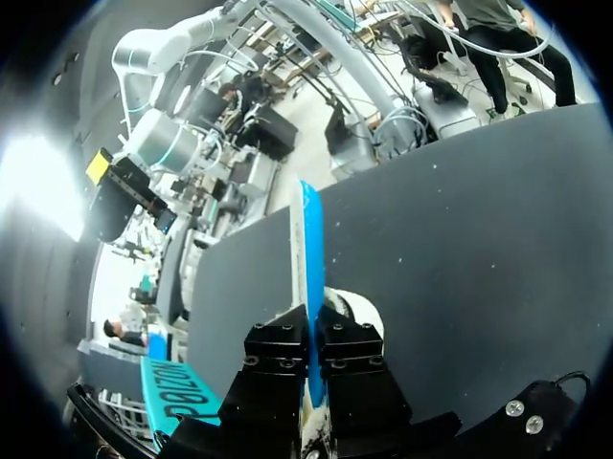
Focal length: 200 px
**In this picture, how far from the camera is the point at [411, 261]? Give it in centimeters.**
The depth of the point at [411, 261] is 15.8 cm.

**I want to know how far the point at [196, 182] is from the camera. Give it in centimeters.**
The distance from the camera to the point at [196, 182] is 309.0 cm.

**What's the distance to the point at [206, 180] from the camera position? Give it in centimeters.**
In camera coordinates, the point at [206, 180] has a depth of 286.6 cm.

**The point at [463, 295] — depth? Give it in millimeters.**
The z-distance from the camera to the point at [463, 295] is 116 mm.

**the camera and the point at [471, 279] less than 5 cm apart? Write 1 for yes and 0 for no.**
0

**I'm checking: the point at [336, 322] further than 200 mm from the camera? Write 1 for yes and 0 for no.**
0

